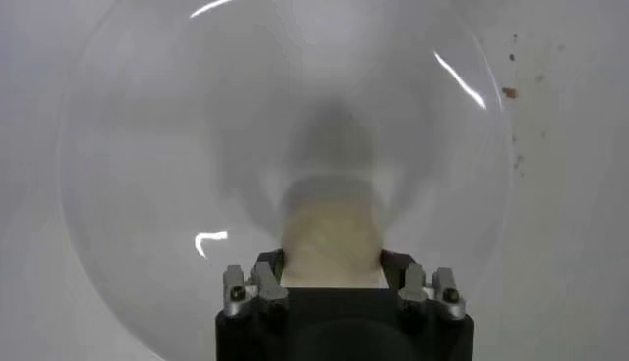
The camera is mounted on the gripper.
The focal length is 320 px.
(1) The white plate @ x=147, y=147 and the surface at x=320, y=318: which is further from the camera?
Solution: The white plate @ x=147, y=147 lies farther out.
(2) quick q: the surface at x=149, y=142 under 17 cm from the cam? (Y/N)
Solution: N
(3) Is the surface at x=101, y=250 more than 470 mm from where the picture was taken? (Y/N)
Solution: N
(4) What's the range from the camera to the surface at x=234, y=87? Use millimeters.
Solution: Its depth is about 230 mm.
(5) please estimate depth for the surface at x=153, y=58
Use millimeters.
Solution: Its depth is about 214 mm.
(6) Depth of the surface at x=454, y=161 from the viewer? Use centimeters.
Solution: Around 26.1 cm.
